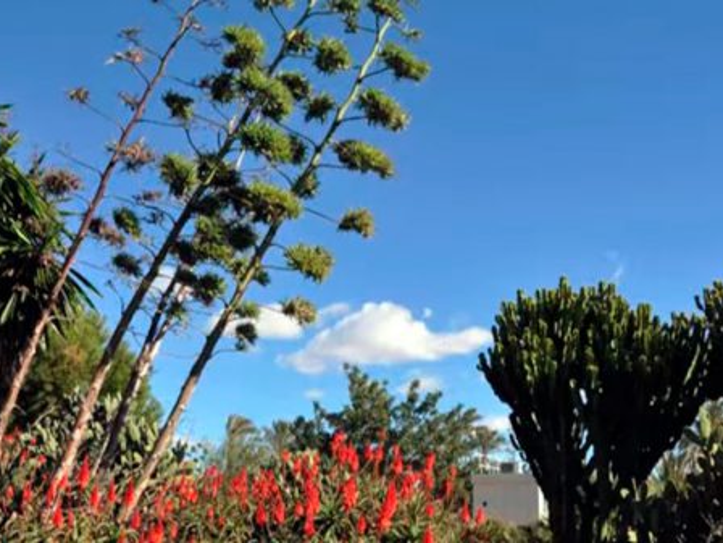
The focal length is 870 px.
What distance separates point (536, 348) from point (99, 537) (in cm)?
414

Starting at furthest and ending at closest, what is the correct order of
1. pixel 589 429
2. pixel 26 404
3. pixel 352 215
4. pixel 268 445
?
pixel 268 445 → pixel 26 404 → pixel 352 215 → pixel 589 429

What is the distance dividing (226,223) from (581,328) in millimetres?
4264

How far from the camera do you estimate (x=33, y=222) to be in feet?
33.2

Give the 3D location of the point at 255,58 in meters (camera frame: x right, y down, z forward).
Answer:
(-1.20, -2.43, 10.12)

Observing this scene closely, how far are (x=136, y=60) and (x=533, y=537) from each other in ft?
21.1

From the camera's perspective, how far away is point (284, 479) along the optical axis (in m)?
9.59

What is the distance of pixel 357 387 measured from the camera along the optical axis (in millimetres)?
28442

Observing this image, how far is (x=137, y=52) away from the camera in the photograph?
9.53 m

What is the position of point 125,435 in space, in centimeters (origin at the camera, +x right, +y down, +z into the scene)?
(-318, 222, 1207)

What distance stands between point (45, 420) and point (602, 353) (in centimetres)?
902

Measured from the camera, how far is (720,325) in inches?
288

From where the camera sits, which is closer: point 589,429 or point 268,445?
point 589,429

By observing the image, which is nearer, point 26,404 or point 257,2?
point 257,2

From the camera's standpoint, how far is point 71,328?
35.9ft

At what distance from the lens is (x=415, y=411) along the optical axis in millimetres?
29164

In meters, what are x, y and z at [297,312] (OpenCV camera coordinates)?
(-0.72, 0.47, 10.04)

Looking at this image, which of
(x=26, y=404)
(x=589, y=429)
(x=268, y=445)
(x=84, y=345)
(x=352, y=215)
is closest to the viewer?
(x=589, y=429)

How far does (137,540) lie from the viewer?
778 cm

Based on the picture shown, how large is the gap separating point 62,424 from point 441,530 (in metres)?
6.52

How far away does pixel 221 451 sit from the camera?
23.3 metres

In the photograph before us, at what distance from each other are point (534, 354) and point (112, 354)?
4.52 m
